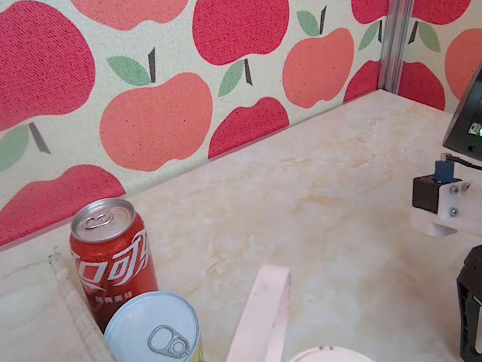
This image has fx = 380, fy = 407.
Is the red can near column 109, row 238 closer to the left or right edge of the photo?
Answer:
left
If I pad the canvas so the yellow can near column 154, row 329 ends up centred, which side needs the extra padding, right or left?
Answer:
left
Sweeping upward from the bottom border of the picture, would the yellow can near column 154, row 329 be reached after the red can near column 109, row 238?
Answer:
no
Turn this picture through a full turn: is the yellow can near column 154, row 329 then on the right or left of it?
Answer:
left
